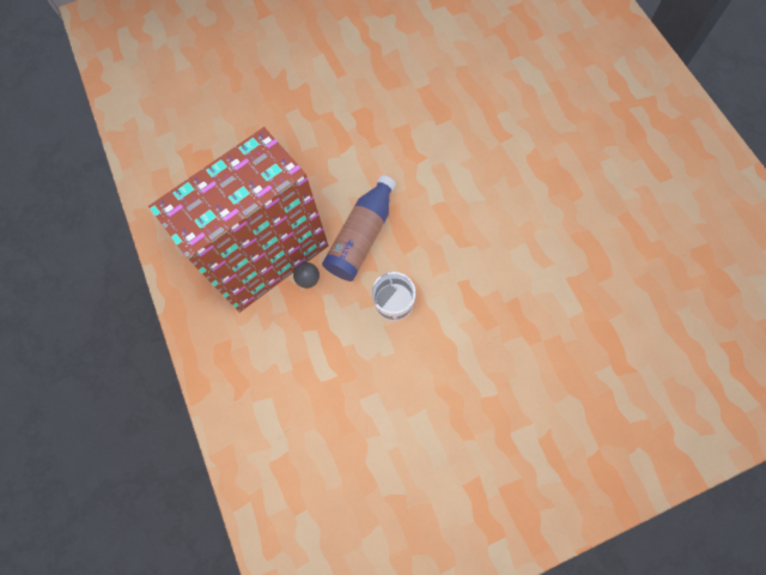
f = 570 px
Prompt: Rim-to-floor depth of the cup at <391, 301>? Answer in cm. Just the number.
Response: 4.6

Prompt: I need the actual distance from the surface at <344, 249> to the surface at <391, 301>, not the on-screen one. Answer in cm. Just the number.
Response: 11.4

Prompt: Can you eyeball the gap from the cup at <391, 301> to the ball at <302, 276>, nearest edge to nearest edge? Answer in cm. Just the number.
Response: 9.3

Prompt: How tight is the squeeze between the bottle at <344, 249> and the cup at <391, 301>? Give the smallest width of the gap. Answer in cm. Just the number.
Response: 3.8

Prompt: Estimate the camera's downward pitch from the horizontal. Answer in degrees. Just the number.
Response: 71

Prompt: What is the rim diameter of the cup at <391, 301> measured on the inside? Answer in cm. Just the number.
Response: 6.2

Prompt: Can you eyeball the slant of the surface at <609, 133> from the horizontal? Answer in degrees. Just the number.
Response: 0

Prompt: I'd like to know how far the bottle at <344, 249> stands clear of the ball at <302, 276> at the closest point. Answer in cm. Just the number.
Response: 0.9

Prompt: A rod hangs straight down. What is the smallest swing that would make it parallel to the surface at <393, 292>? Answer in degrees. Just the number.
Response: 90

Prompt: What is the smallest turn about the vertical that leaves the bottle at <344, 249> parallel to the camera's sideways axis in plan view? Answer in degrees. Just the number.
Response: 64

